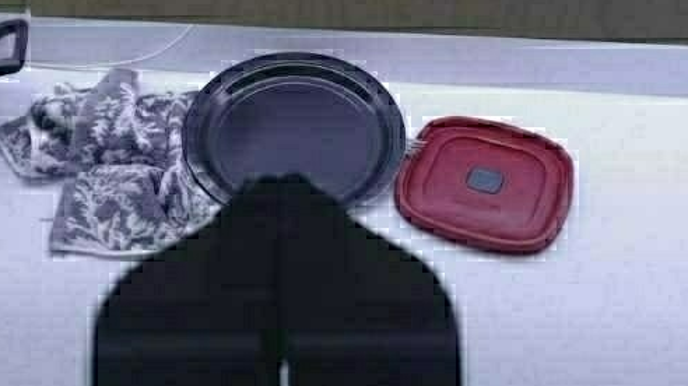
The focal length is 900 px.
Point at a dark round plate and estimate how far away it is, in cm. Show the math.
Position in the image: (294, 123)
Endpoints: (183, 126), (404, 128)
Size in pixels = √((404 - 183)² + (128 - 126)²) = 221 px
Actual size ≈ 21.3 cm
Depth = focal length · actual size / size in pixels = 900 · 21.3 / 221 = 86.7 cm
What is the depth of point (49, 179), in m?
0.852
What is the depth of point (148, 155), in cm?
82.4
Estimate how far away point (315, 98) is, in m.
0.903
